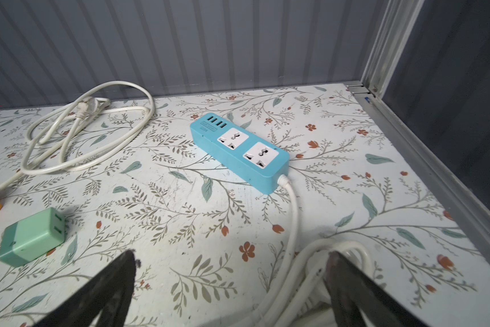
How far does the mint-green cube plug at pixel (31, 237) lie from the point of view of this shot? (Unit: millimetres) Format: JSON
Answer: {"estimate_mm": 200}
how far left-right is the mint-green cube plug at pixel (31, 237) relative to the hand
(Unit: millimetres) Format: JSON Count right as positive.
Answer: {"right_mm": -211}
